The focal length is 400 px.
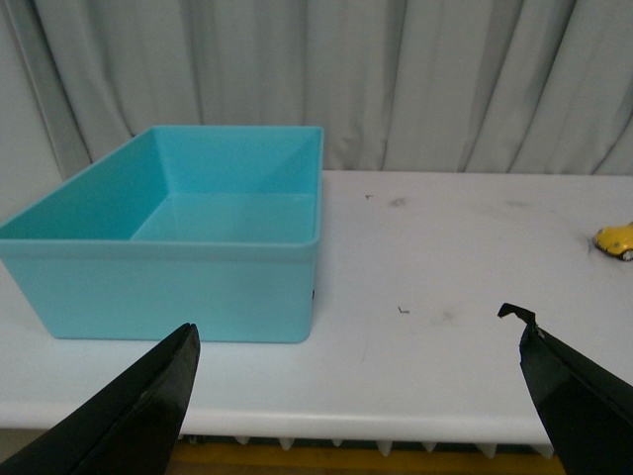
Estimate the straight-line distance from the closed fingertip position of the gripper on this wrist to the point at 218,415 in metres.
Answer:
0.237

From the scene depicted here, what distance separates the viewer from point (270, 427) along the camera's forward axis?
11.68 inches

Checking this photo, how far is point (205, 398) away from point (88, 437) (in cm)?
26.2

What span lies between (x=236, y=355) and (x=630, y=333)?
0.382 metres

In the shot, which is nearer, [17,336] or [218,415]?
[218,415]

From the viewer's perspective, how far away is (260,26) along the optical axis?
565 mm

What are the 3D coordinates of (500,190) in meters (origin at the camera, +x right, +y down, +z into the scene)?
(0.321, -0.092, 0.682)

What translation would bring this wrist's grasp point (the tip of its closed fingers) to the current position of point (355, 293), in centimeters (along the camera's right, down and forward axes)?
(3.3, 3.2, 32.1)

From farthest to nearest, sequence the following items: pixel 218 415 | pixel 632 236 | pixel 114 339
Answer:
pixel 632 236 > pixel 114 339 > pixel 218 415

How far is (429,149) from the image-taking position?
0.649 metres

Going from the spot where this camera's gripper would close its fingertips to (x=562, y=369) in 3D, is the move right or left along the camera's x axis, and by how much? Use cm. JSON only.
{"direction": "right", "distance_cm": 4.3}

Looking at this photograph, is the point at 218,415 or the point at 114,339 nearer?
the point at 218,415

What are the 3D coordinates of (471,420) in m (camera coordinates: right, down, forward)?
(0.119, 0.135, 0.300)

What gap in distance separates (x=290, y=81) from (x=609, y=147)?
0.536 meters

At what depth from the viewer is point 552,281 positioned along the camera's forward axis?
45.5cm

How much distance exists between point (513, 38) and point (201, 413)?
622mm

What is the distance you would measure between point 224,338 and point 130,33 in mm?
496

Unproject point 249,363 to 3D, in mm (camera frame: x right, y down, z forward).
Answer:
(-56, 102, 335)

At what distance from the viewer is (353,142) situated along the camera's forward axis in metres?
0.649

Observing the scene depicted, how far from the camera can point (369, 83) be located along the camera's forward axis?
1.974 ft

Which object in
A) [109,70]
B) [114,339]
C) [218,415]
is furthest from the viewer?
[109,70]

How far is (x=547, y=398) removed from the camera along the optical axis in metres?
0.088

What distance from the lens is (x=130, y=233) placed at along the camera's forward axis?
51.2 centimetres

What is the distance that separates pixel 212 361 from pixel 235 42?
0.465 metres

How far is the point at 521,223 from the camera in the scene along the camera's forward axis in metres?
0.579

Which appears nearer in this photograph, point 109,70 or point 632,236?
point 632,236

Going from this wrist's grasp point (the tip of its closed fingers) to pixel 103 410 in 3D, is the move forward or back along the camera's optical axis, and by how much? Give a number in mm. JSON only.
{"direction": "back", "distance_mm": 32}
